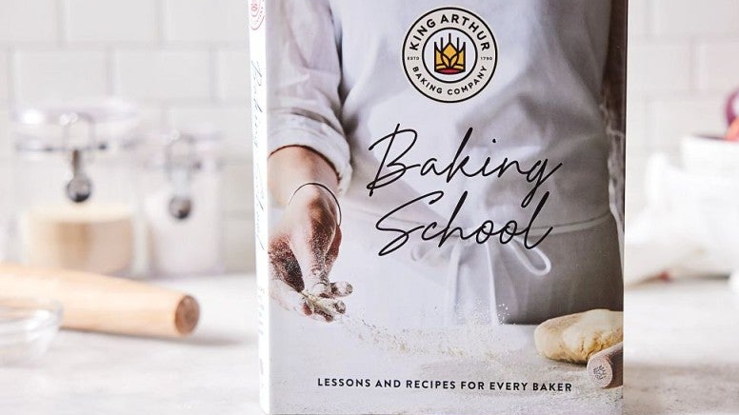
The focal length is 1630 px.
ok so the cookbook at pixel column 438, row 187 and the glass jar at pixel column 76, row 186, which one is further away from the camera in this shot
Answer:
the glass jar
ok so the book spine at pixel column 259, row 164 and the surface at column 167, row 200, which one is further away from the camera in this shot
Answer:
the surface at column 167, row 200
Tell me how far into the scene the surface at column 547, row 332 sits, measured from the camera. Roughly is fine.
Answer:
955 millimetres
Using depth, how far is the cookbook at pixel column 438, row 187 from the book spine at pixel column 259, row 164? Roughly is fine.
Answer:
106 millimetres
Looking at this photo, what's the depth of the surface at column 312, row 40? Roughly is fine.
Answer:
934 millimetres
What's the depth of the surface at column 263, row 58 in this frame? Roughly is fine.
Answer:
938 millimetres
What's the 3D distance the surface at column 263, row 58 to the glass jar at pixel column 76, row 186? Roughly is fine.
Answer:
428 millimetres
